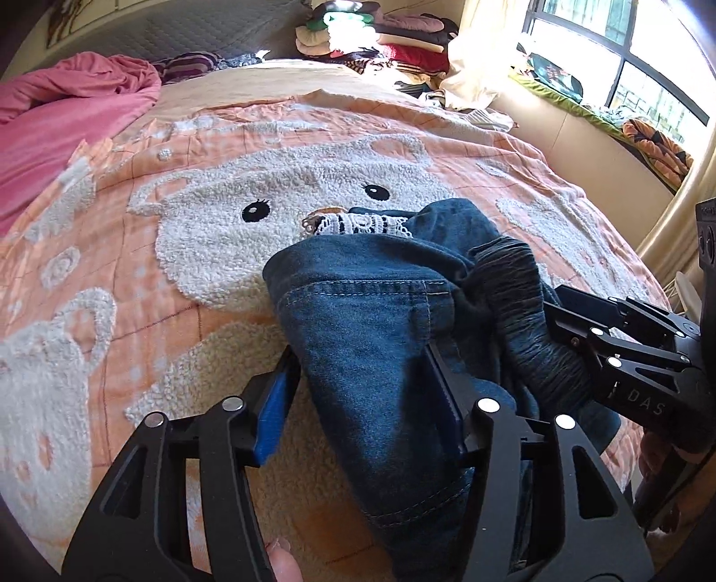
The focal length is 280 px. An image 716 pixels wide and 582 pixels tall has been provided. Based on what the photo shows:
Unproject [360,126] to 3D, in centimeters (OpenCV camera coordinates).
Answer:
(0.4, -26.0, 39.6)

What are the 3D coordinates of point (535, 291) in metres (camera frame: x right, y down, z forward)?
(0.090, 0.003, 0.119)

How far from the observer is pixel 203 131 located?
290 mm

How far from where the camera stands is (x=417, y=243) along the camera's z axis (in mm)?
143

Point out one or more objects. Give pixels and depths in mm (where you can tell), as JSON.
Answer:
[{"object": "window bench", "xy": [595, 117]}, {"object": "orange bear-pattern blanket", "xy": [202, 224], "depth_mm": 199}]

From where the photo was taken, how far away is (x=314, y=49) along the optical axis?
118.5 centimetres

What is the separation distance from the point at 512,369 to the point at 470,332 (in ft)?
0.093

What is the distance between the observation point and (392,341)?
0.107 metres

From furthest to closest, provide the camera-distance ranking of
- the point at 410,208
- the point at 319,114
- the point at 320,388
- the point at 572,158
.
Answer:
the point at 572,158, the point at 319,114, the point at 410,208, the point at 320,388

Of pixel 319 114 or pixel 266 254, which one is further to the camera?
pixel 319 114

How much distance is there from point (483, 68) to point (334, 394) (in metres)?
1.871

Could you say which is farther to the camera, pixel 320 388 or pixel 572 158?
pixel 572 158

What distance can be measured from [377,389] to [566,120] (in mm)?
1840

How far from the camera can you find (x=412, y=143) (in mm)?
339

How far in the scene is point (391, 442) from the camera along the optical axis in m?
0.080

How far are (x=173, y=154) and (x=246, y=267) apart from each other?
23.0 centimetres

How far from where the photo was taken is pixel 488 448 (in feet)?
0.182

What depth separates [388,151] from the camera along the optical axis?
32.3 cm
